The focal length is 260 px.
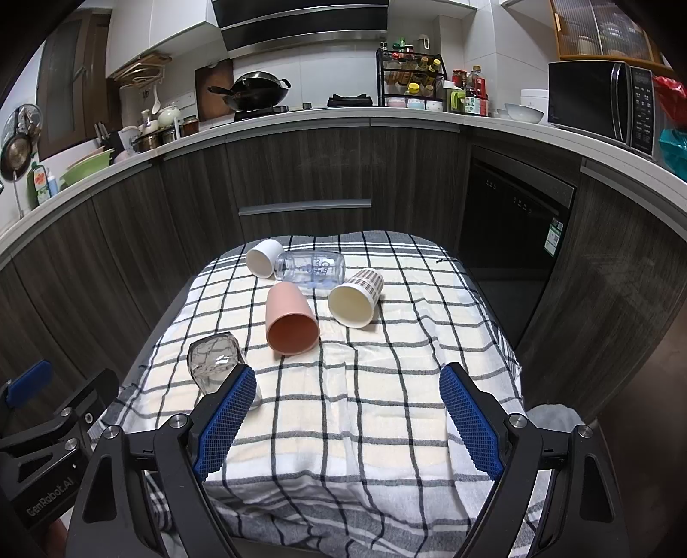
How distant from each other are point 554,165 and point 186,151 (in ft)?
4.316

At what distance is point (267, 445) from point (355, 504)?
0.122 m

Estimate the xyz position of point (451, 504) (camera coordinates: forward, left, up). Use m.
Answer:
(0.190, -0.106, -0.213)

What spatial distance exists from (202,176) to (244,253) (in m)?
0.663

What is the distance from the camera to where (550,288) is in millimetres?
500

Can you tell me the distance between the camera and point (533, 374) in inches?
22.47

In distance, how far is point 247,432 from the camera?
0.881ft

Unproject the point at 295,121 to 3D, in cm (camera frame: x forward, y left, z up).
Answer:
(84.1, 19.9, 66.6)

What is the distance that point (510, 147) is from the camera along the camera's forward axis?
0.577 m

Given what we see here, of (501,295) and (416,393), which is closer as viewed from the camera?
(416,393)

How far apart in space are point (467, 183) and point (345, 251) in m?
0.700

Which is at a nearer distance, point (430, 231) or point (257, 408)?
point (257, 408)

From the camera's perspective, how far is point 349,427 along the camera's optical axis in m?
0.276

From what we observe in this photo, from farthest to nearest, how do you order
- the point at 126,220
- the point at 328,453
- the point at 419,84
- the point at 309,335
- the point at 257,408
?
the point at 419,84 > the point at 126,220 > the point at 309,335 > the point at 257,408 > the point at 328,453

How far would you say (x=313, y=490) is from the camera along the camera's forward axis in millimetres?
236

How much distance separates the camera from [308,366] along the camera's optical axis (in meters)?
0.350

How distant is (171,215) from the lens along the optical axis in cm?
106.9
